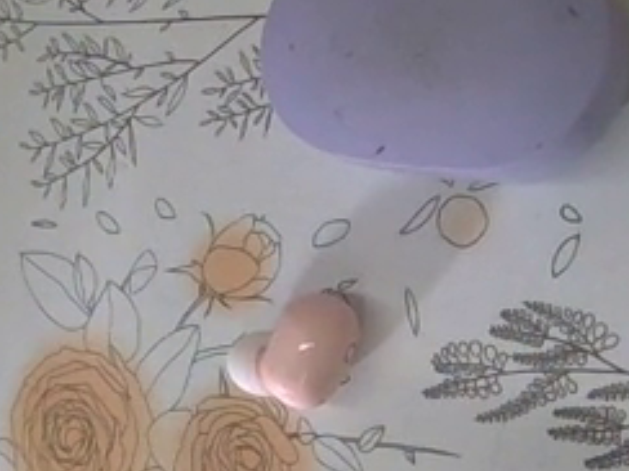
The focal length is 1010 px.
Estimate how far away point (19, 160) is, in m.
0.242
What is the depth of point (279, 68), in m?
0.174
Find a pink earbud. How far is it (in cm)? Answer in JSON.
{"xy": [305, 343], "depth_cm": 17.9}
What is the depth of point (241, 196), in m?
0.205
